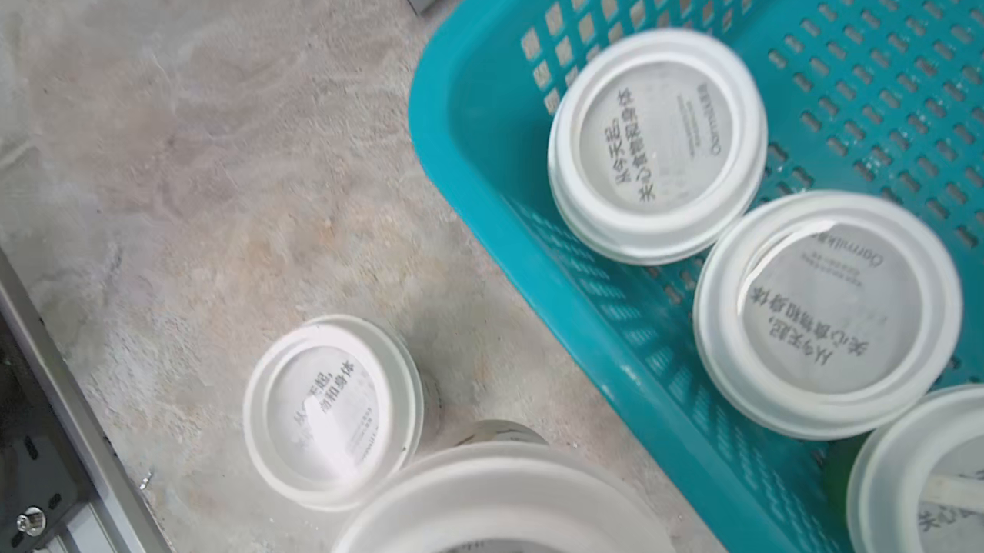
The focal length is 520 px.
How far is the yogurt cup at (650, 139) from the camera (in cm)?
16.9
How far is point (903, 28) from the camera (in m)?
0.228
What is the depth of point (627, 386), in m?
0.143
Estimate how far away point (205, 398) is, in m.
0.300
